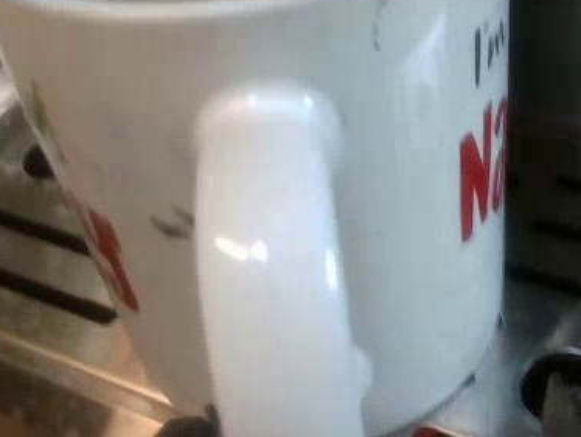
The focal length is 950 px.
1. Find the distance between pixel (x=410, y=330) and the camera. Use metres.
It's 0.168 metres away.
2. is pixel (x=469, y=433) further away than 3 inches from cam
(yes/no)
yes
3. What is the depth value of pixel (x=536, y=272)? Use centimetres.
It's about 21.0 centimetres away.
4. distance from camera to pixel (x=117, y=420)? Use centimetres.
It's roughly 19.7 centimetres from the lens.
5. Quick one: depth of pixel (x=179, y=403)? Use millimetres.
Looks like 193 millimetres.
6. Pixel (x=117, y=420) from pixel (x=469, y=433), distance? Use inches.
The distance is about 2.8 inches.
